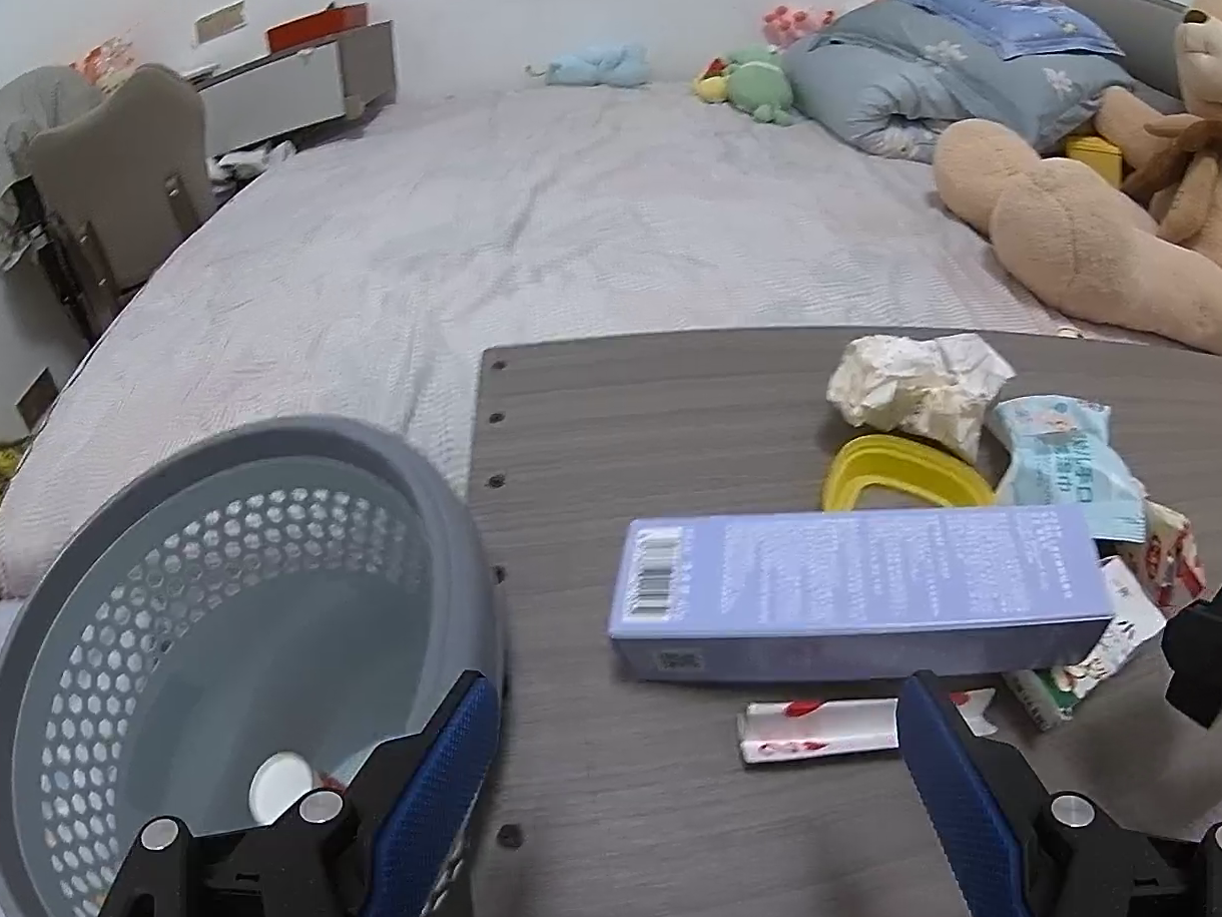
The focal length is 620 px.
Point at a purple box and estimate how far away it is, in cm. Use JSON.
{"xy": [853, 593], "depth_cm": 17.1}
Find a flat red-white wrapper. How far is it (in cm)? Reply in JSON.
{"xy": [818, 730], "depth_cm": 18.1}
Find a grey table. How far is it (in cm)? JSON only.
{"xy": [694, 854], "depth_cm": 16.4}
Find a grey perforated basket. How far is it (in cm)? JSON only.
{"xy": [224, 612], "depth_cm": 27.3}
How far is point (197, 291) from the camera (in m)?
0.565
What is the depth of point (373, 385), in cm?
44.1
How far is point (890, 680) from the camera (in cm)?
18.9
